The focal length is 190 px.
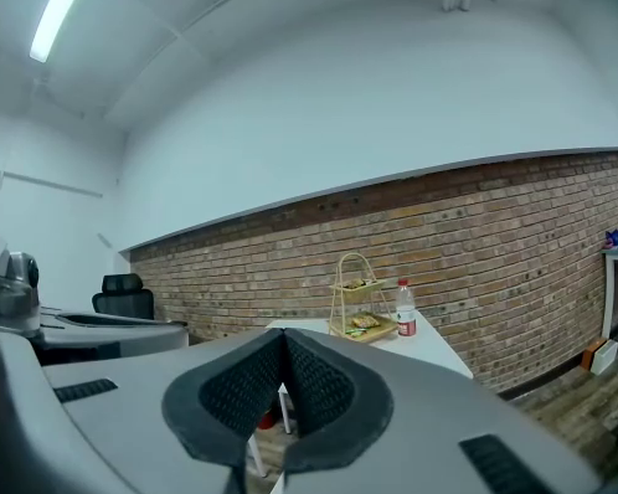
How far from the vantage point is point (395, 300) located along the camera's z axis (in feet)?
3.08

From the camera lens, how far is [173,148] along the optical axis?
1.28 metres

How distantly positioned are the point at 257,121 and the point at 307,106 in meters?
0.34

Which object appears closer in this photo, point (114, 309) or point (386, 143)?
point (386, 143)

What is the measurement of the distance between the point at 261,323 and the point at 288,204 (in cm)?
77.1

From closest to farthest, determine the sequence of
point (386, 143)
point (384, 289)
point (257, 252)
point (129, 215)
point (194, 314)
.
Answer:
point (386, 143) < point (384, 289) < point (257, 252) < point (194, 314) < point (129, 215)

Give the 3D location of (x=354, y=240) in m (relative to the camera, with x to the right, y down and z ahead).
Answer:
(0.242, -0.035, 1.005)

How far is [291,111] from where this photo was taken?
977 mm

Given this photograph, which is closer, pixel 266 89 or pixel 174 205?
pixel 266 89

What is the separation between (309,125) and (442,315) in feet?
4.05

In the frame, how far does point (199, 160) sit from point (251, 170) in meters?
0.51

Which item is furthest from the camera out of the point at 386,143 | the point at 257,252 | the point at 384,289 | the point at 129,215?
the point at 129,215

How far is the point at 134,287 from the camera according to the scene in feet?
3.83

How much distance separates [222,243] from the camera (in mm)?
1240

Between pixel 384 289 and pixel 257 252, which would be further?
pixel 257 252

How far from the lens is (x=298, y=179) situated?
3.157 ft

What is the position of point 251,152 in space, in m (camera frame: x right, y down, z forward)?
(-0.345, -0.586, 1.045)

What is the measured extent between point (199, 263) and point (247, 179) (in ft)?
2.52

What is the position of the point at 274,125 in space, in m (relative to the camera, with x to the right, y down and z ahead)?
(-0.191, -0.733, 1.006)

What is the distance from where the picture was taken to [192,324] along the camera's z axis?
1310 mm

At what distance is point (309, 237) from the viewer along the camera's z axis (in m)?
1.07

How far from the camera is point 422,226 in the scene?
91.2cm

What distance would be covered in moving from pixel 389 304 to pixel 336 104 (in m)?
1.11
